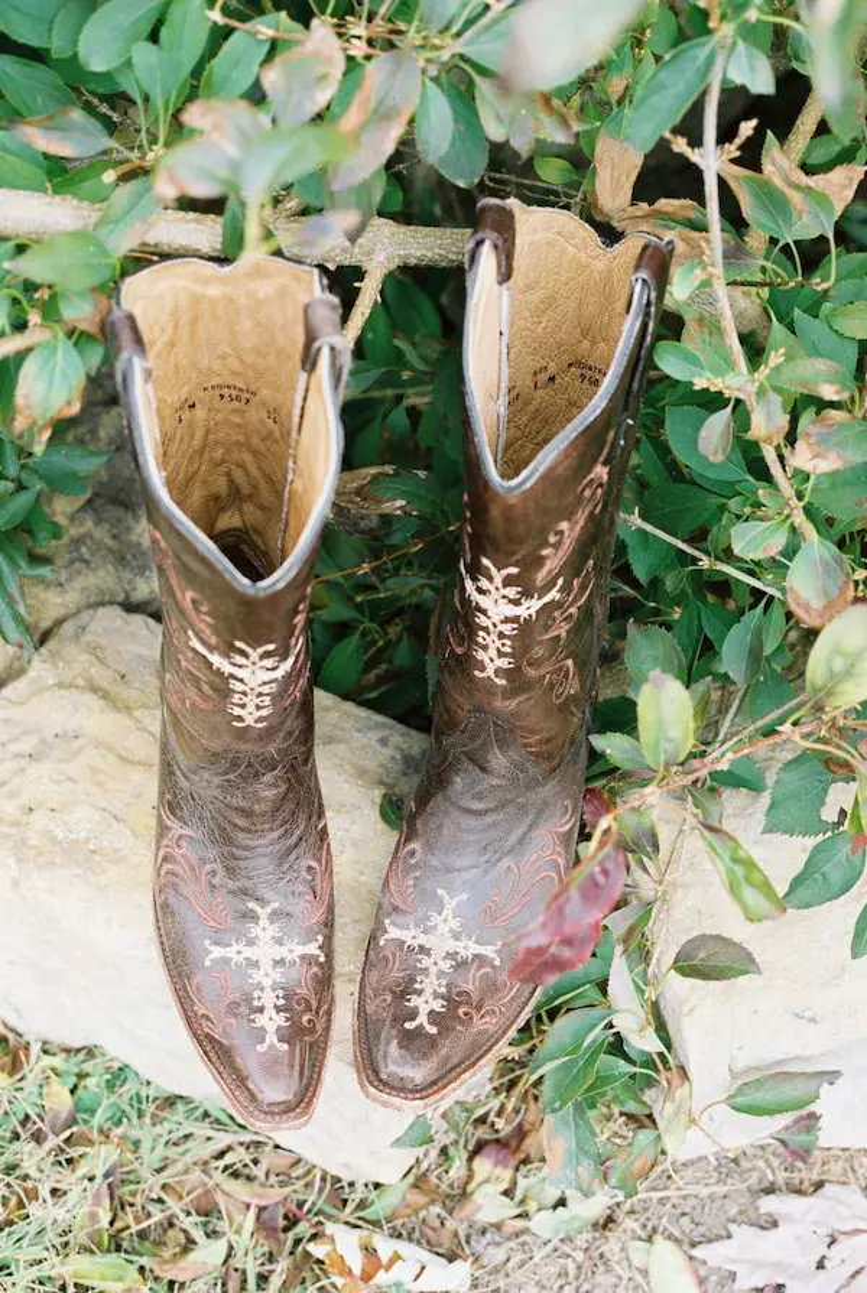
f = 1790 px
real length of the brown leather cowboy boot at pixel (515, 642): 420 mm
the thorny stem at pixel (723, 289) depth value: 744 mm
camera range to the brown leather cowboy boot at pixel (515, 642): 802 mm
